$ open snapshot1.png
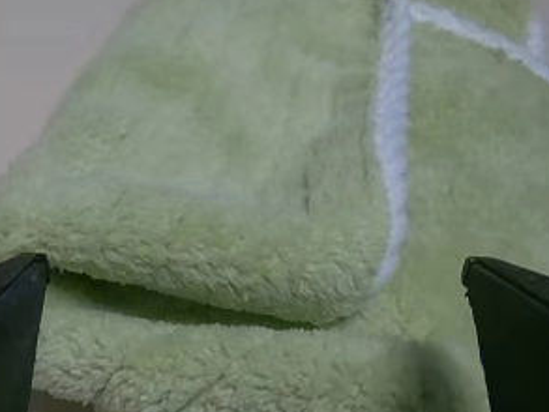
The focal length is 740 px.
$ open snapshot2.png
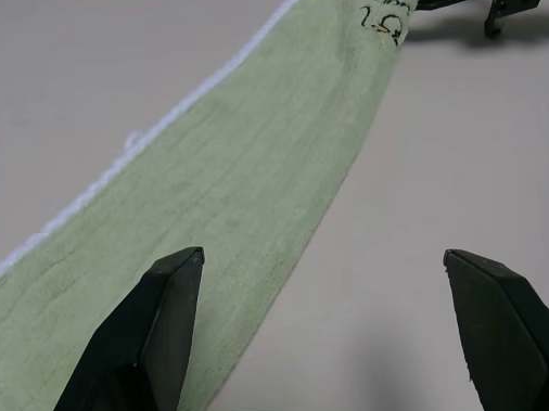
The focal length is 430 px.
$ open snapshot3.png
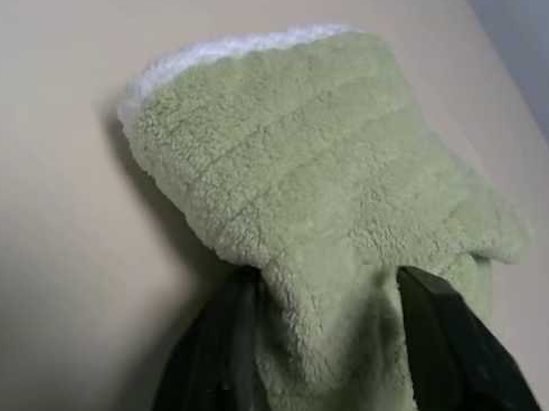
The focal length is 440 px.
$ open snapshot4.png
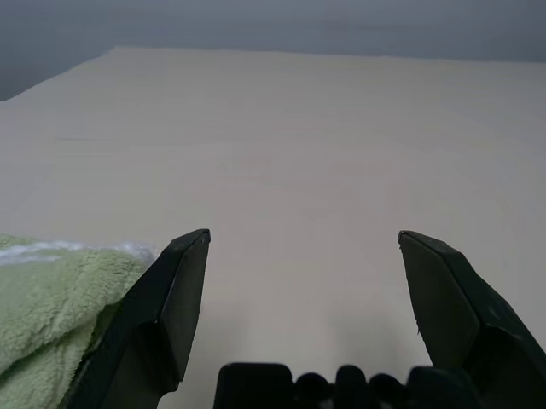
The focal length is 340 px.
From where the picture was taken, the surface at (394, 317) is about 18.6 cm away.
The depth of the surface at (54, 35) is 76.4 cm.
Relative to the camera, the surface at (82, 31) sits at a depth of 74.6 cm.
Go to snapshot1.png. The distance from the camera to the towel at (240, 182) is 17.2 cm.
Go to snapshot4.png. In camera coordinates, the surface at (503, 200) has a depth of 29.9 cm.
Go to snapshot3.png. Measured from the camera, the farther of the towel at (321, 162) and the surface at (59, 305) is the towel at (321, 162).
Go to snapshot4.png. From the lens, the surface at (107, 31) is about 73.6 cm away.
